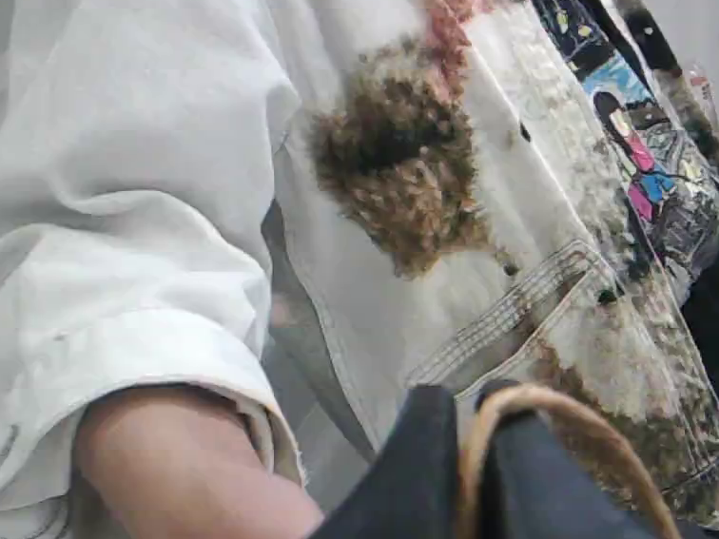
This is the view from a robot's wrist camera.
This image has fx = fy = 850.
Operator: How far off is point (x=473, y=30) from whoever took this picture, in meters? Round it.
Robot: roughly 0.51 m
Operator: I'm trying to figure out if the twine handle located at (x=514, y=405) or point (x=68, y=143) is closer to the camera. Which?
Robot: the twine handle located at (x=514, y=405)
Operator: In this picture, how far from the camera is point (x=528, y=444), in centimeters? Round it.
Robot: roughly 10 cm
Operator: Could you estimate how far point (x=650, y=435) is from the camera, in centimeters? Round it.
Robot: roughly 59 cm
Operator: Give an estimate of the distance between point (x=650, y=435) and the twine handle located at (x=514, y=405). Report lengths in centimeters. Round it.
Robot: roughly 52 cm
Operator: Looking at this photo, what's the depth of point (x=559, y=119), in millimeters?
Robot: roughly 534 mm
